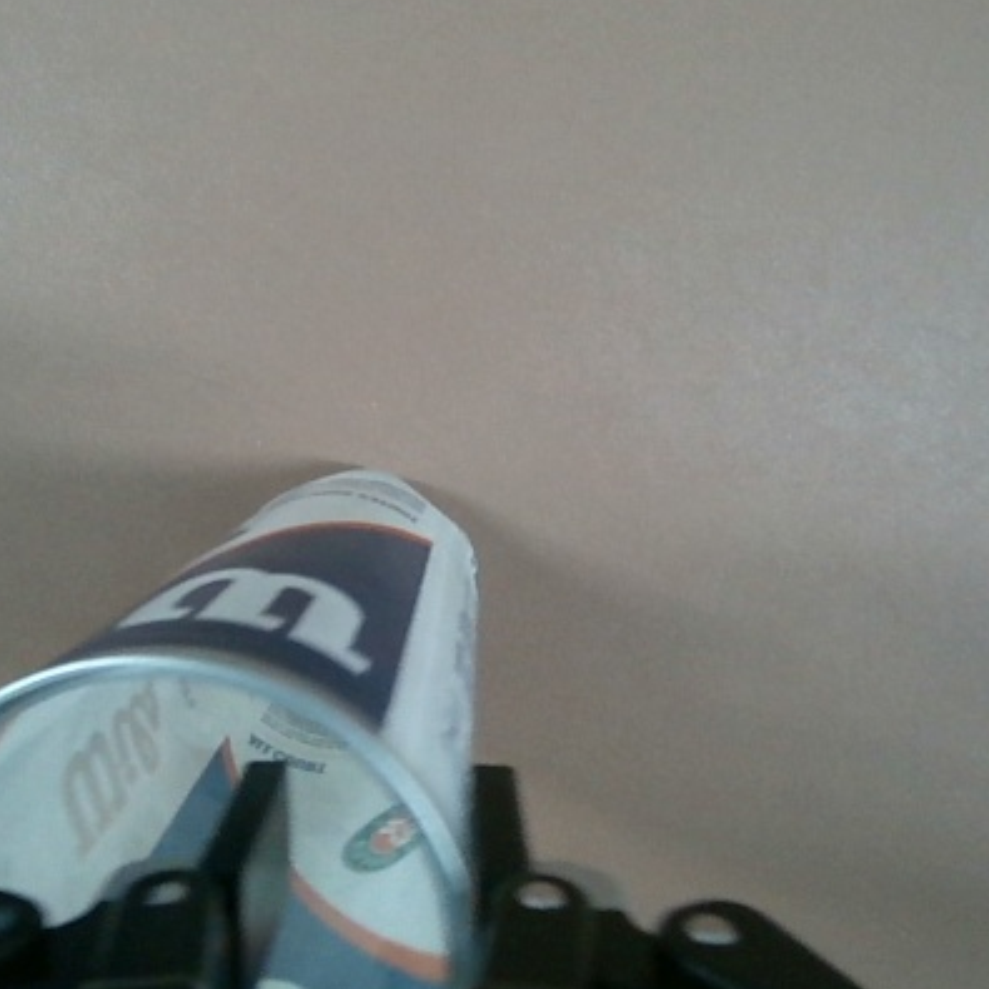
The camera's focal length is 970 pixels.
how much the gripper must go left-right, up-down and front-back for touching the can near (x=311, y=644)?
Go 8 mm to the left, 43 mm up and 22 mm back.
